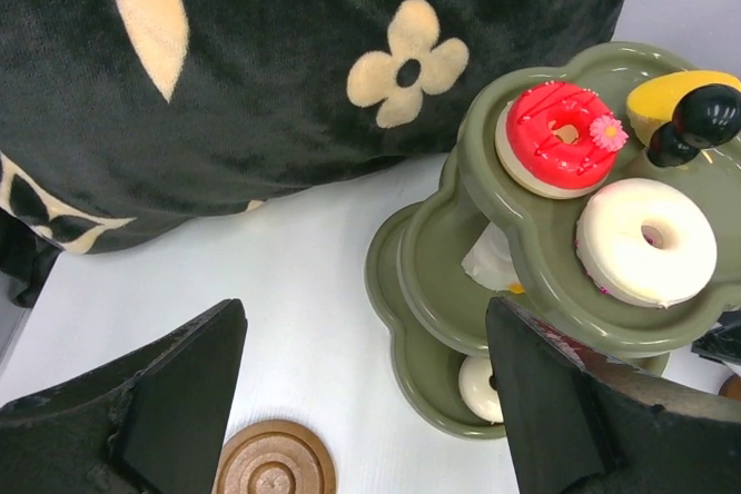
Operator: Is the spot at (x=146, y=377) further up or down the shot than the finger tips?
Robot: down
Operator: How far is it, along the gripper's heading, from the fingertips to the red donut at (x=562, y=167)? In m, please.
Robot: 0.113
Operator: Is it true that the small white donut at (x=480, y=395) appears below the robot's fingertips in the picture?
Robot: yes
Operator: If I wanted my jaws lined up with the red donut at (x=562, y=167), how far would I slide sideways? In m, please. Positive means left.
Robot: -0.104
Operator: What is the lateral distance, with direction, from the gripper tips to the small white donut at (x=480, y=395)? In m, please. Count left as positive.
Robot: -0.100
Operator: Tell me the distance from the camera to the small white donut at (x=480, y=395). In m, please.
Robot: 0.431
